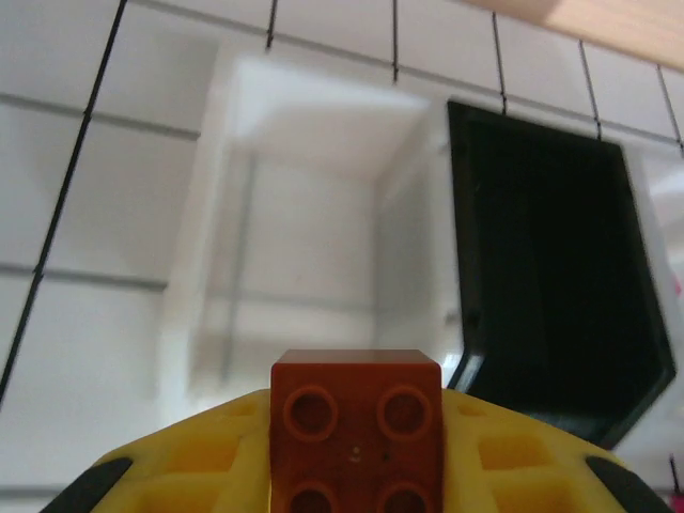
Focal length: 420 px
Out of the black container @ (x=556, y=268) and the orange-brown lego @ (x=355, y=422), which is closer in? Reply in plain English. The orange-brown lego is closest.
Do you think pixel (x=674, y=222) or pixel (x=323, y=190) is closer to the camera? Reply in plain English. Closer: pixel (x=323, y=190)
How distant is the orange-brown lego @ (x=355, y=422) from the black container @ (x=556, y=268)? Give it in cm. Reply in plain English. Roughly 26.1 centimeters in a straight line.
i need the depth for pixel (x=245, y=344)
Give it in cm. Reply in plain English. 23.1 centimeters.
For this image, determine the depth of pixel (x=682, y=347). Give it in cm. Reply in plain English. It's roughly 21.5 centimeters from the lens.
What's the distance to pixel (x=527, y=402) from the camera position? Give it in cm. Reply in plain English. Maybe 22.1 centimeters.
Estimate how far from the lens pixel (x=109, y=129) is. Give it in cm. Reply in plain English. 25.2 centimeters or so.
